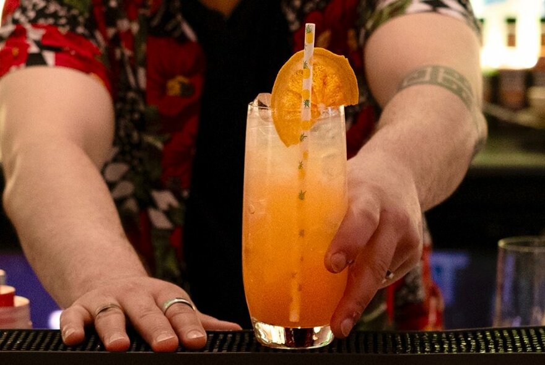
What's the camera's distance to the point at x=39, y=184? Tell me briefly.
Looks like 40.9 inches.

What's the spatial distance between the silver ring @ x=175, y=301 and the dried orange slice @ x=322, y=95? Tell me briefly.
I'd say 6.5 inches.

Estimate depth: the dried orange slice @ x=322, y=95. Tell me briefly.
Roughly 33.1 inches from the viewpoint.

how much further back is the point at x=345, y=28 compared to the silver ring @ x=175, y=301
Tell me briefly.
That's about 14.4 inches.

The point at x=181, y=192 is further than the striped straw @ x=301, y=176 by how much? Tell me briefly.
Roughly 15.0 inches farther from the camera.

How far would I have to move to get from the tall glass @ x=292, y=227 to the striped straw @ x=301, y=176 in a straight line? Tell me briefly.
I get 1.3 inches.

